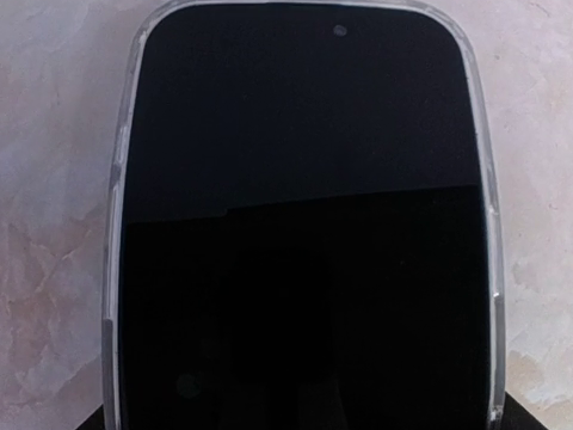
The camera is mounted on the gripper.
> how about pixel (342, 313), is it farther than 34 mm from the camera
Yes
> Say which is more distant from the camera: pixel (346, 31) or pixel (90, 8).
Pixel (90, 8)
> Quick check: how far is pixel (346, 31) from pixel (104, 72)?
Around 82 mm
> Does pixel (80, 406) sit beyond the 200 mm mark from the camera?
No
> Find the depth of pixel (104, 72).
Around 122 mm
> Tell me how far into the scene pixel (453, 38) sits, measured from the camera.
Around 83 mm
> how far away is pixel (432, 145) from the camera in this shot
Around 78 mm
